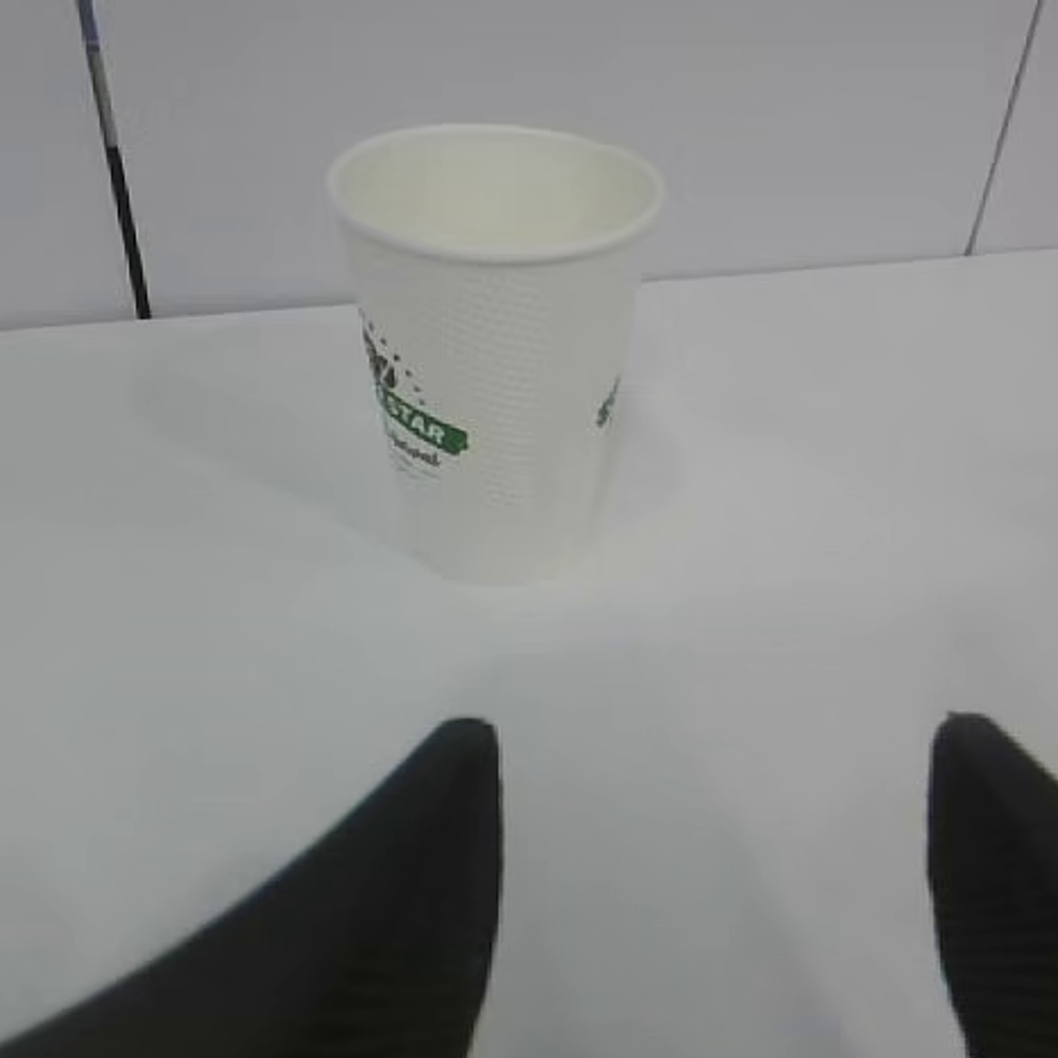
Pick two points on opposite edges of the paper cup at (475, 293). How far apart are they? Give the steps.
Real span: about 13.1 cm
Edge pixels: (426, 561), (507, 127)
Span in pixels = sqrt((507 - 426)^2 + (561 - 127)^2) = 441 px
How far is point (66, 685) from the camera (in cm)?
28.9
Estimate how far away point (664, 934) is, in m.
0.251
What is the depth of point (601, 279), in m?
0.282
